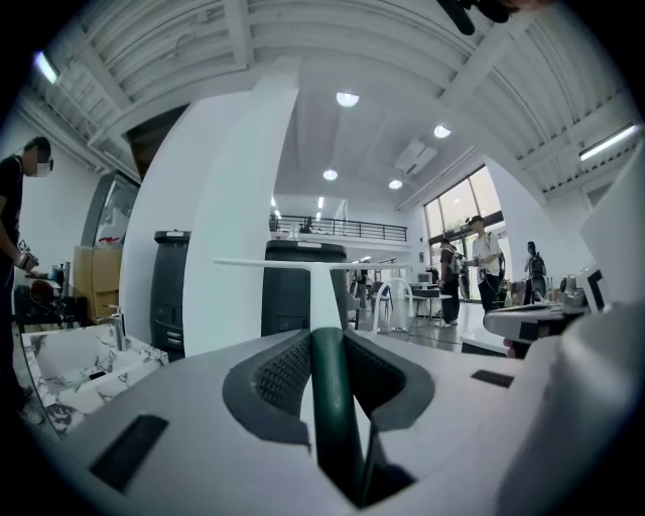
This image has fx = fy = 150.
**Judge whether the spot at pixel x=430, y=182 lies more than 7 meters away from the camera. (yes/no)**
No

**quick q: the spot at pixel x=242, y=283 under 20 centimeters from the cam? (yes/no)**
No

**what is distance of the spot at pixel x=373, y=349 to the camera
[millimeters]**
70 millimeters

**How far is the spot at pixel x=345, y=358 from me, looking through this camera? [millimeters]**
87 millimeters

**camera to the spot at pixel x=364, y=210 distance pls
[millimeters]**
6353 millimeters

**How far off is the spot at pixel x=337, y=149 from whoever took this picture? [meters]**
4.634 meters

